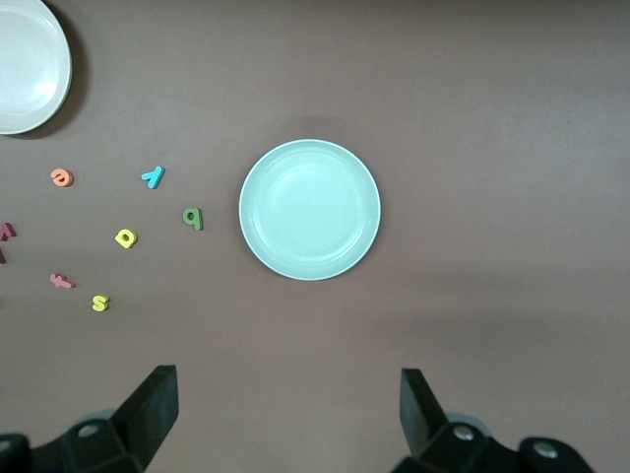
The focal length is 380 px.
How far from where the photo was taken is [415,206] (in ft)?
1.834

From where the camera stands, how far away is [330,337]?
0.590 meters

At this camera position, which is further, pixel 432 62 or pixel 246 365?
pixel 246 365

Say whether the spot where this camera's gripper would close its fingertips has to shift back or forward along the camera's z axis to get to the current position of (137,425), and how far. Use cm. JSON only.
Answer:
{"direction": "back", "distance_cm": 4.8}

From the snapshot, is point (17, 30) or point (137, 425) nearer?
point (137, 425)

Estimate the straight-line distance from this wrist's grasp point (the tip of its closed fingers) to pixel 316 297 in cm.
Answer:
41.9

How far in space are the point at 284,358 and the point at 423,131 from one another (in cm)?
40.0

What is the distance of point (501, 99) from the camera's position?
535mm

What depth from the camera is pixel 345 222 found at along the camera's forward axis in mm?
559

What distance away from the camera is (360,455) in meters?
0.618

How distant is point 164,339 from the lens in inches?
23.47

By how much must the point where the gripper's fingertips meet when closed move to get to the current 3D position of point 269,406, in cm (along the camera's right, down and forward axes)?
(-6.7, 21.0, 44.5)

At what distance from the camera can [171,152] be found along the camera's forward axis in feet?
1.817

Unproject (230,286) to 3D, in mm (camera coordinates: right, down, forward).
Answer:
(-132, 74, 581)

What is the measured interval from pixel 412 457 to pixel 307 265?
18.56 inches

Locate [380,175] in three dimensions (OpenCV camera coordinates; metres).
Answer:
(0.091, -0.090, 0.554)

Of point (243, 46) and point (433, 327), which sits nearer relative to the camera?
point (243, 46)

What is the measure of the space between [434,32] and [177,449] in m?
0.754

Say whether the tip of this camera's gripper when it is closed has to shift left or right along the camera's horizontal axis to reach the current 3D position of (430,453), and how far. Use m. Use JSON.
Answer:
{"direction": "right", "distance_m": 0.040}

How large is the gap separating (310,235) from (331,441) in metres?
0.341

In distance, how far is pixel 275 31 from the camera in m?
0.528

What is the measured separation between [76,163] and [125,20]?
0.215m

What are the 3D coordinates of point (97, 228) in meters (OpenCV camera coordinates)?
(-0.332, -0.015, 0.572)

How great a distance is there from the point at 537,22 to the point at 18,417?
996mm

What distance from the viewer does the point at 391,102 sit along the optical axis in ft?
1.768
